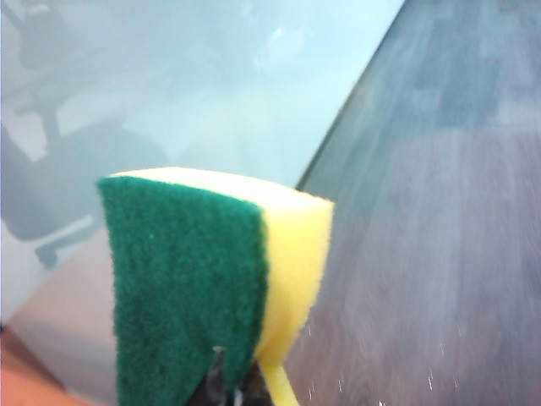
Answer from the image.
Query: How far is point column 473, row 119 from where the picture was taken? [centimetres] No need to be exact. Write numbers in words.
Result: one hundred ninety-four centimetres
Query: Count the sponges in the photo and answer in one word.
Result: One
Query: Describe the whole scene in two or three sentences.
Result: A green and yellow scrubbing sponge is held up close to the camera, with part of a dark gripper at the bottom edge. Behind it are a dark wood-look surface on the right and a pale, glossy surface on the left that shows a faint image of an office chair. A bit of something orange is visible in the lower left corner.
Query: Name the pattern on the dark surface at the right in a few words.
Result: Streaky wood grain
